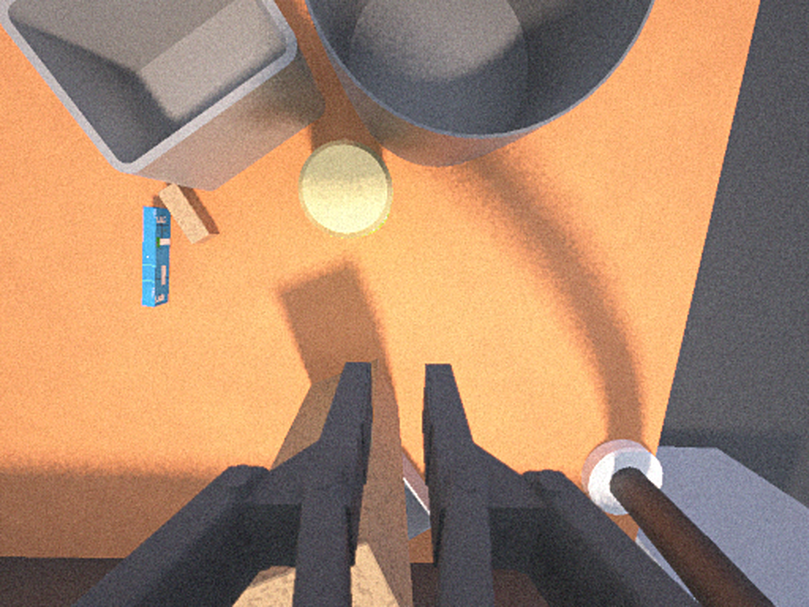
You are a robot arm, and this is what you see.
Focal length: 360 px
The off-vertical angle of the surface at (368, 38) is 90 deg.
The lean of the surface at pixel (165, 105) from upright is 90 deg.
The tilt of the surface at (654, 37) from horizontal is 0 deg.
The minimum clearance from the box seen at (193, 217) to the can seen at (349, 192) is 4.3 inches.
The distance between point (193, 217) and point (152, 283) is 3.0 inches.
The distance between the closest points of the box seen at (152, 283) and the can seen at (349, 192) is 6.0 inches.
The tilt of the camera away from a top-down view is 12 deg.
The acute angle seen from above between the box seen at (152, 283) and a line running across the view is 81 deg.
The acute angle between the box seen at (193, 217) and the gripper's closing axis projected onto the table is 60 deg.
